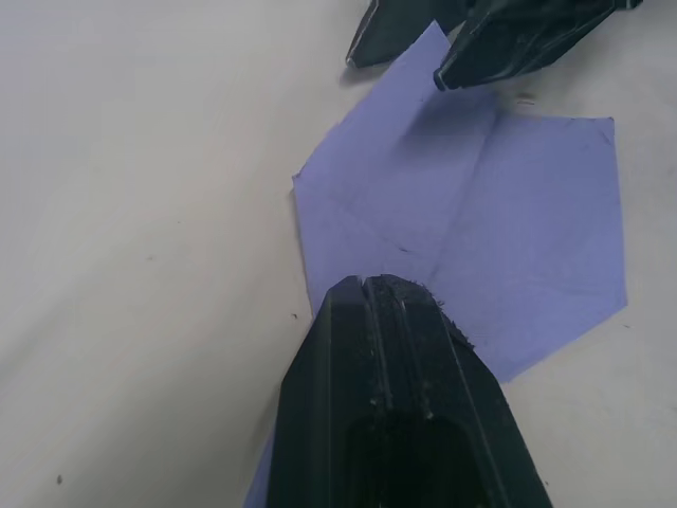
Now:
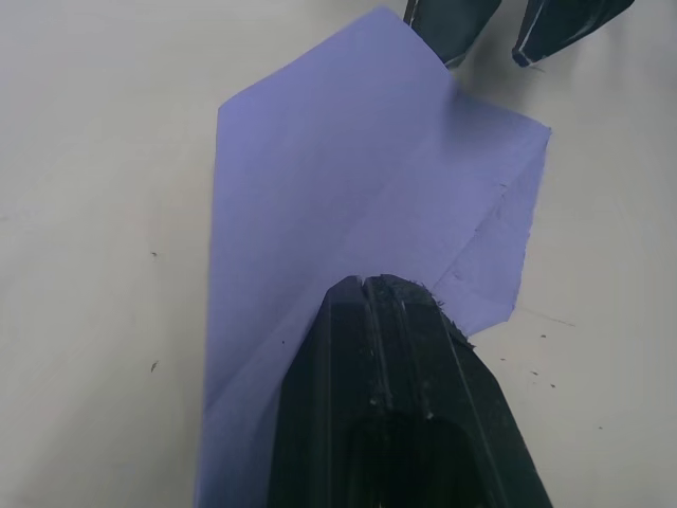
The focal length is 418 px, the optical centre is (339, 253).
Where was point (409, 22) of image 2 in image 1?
moved
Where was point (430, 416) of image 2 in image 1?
on the gripper
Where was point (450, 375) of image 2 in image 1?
on the gripper
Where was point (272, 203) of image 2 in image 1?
hidden
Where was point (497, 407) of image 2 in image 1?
on the gripper
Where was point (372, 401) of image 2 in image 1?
on the gripper
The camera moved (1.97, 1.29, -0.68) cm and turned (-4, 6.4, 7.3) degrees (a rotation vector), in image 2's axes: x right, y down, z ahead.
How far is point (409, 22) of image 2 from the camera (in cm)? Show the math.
In image 1: it moved, so can't triangulate
Depth ≈ 10.6 cm
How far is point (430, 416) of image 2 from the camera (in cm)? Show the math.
In image 1: it moves with the camera, so can't triangulate
Depth ≈ 5.7 cm
